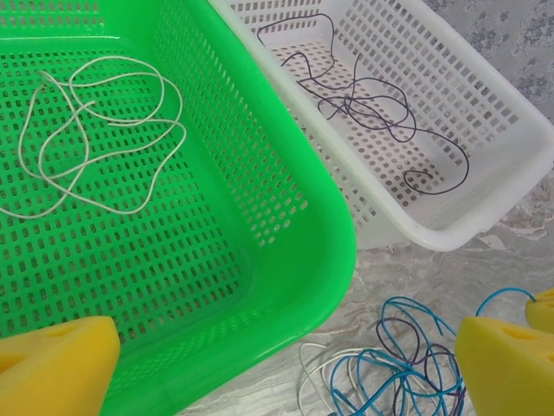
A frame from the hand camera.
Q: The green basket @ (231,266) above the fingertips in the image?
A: Yes
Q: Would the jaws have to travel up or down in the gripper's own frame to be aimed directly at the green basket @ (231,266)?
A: Down
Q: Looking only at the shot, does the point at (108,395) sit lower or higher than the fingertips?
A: Lower
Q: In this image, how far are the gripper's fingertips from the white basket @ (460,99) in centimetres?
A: 39.2 cm
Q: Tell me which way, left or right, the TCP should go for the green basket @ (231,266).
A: Left
